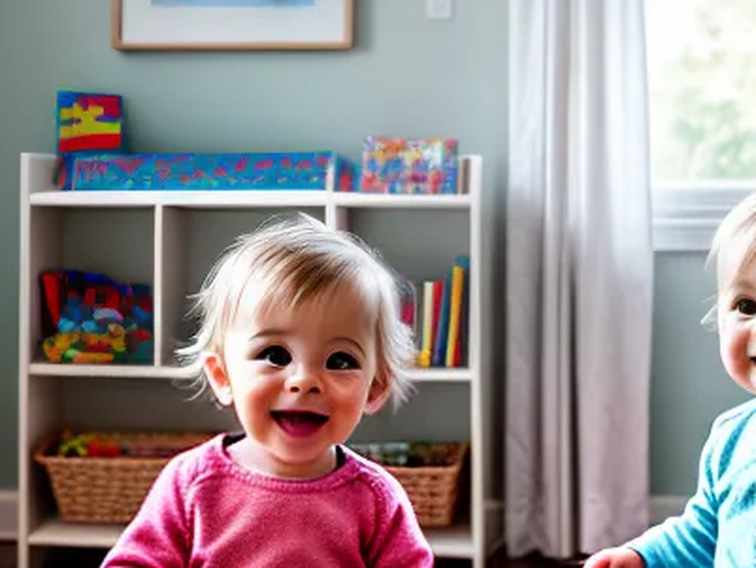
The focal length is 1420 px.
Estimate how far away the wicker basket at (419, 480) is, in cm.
306.4
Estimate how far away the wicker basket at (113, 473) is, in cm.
305.3
